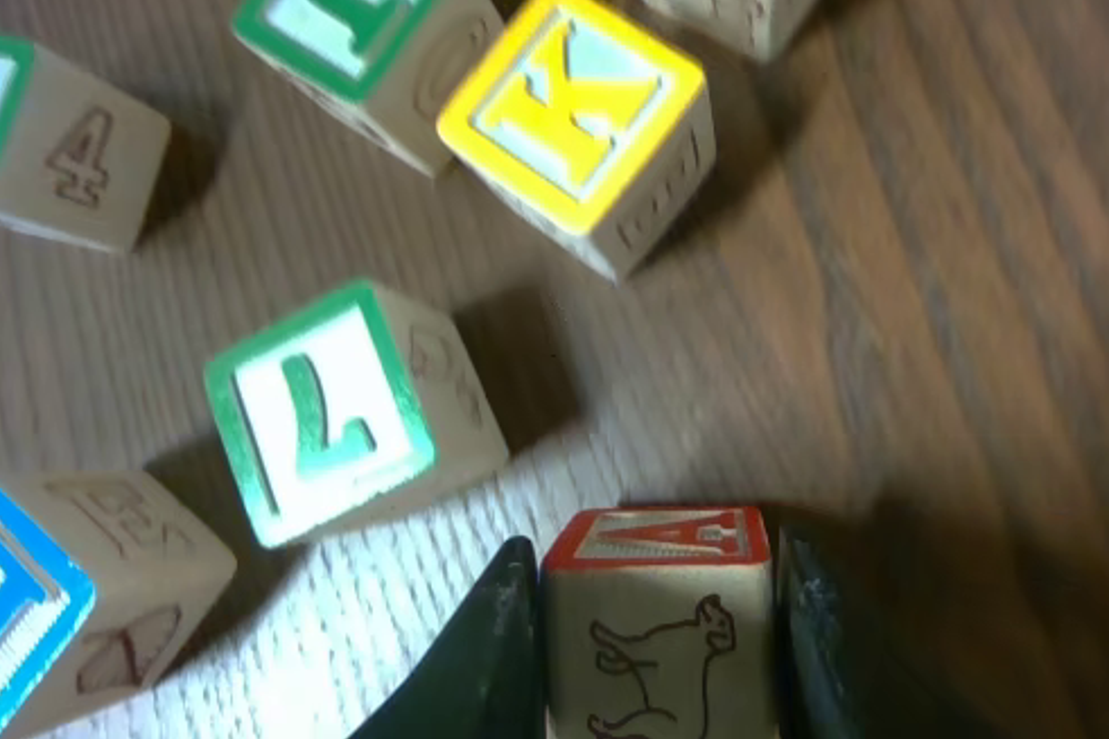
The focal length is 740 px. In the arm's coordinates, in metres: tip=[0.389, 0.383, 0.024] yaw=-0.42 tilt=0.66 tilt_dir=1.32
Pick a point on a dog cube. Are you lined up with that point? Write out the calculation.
Dog cube: at (656, 572)
Spot straight below the gripper: (640, 599)
Error right in the image: about 0.004 m
Error up in the image: about 0.004 m
Image right, in the arm's axes = (cos(yaw), sin(yaw)) = (cos(-0.42), sin(-0.42)) = (0.913, -0.408)
Image up, in the arm's axes = (-sin(yaw), cos(yaw)) = (0.408, 0.913)
Move = error right * image right + error up * image up = 0.004 * (0.913, -0.408) + 0.004 * (0.408, 0.913) = (0.005, 0.002) m
New position = tip + move = (0.389, 0.383) + (0.005, 0.002) = (0.394, 0.385) m
Distance to move = sqrt(0.005^2 + 0.002^2) = 0.005 m
Lined up (within 0.02 m)? 0.005 < 0.02, so yes
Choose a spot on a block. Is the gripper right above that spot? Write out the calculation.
Block: at (44, 143)
Spot straight below the gripper: (640, 599)
Error right in the image: about -0.107 m
Error up in the image: about 0.072 m
Image right, in the arm's axes = (cos(yaw), sin(yaw)) = (cos(-0.42), sin(-0.42)) = (0.913, -0.408)
Image up, in the arm's axes = (-sin(yaw), cos(yaw)) = (0.408, 0.913)
Move = error right * image right + error up * image up = -0.107 * (0.913, -0.408) + 0.072 * (0.408, 0.913) = (-0.068, 0.109) m
New position = tip + move = (0.389, 0.383) + (-0.068, 0.109) = (0.321, 0.492) m
Distance to move = sqrt((-0.068)^2 + 0.109^2) = 0.128 m
Lined up (within 0.02 m)? 0.128 >= 0.02, so no
